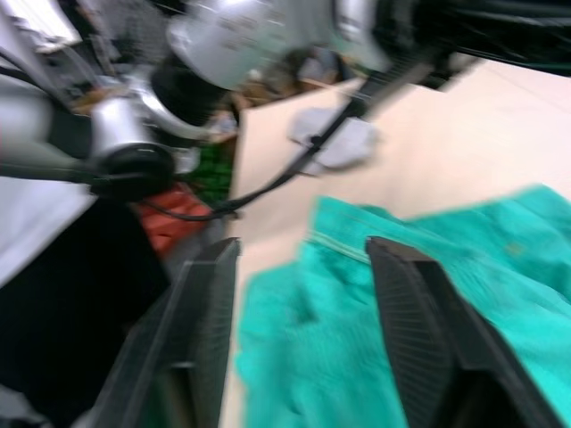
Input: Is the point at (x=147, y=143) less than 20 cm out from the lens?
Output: No.
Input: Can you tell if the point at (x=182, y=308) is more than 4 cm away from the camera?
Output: Yes.
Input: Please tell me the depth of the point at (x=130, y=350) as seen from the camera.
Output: 6.2 cm.
